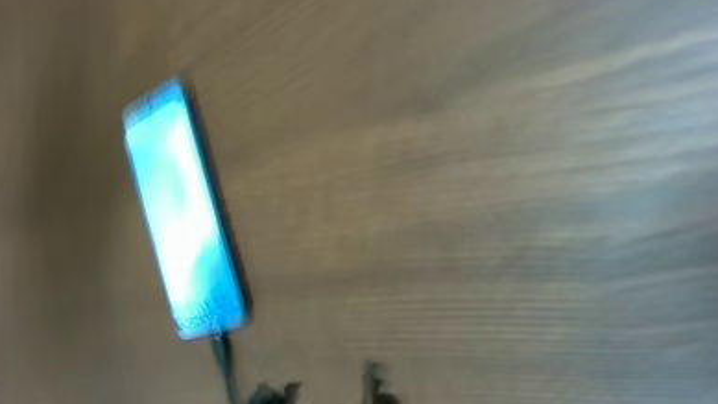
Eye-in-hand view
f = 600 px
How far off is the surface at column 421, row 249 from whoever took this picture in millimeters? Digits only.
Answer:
305
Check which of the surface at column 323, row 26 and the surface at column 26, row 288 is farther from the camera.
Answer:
surface at column 26, row 288
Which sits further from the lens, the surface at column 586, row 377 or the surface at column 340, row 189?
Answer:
surface at column 340, row 189
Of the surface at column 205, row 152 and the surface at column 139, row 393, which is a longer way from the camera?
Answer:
surface at column 139, row 393
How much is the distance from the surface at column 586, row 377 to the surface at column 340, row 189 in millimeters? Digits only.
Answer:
152
